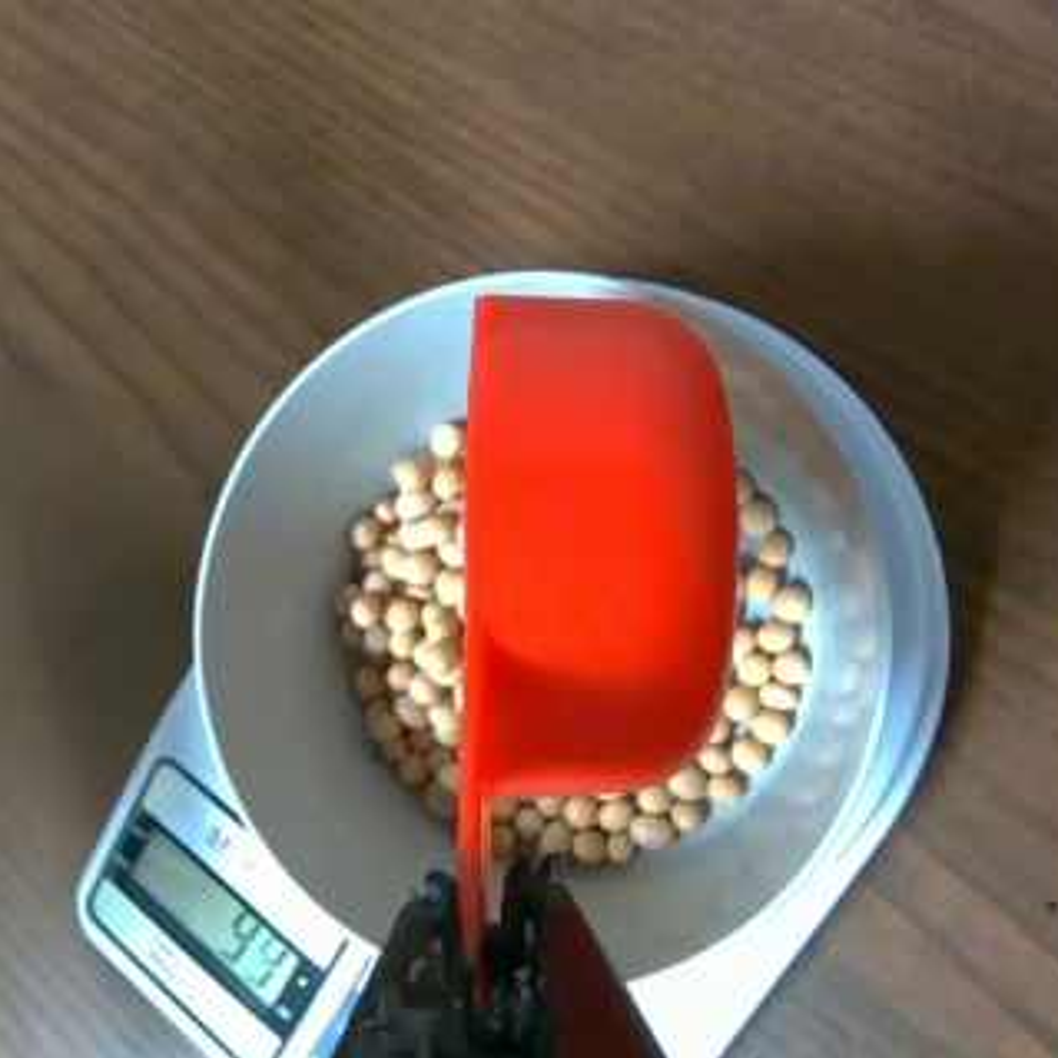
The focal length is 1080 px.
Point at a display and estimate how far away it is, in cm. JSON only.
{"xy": [257, 956], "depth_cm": 26.6}
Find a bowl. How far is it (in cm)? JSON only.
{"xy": [353, 834], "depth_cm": 20.4}
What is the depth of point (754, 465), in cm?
19.6
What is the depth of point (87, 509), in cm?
31.3
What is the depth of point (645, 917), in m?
0.18
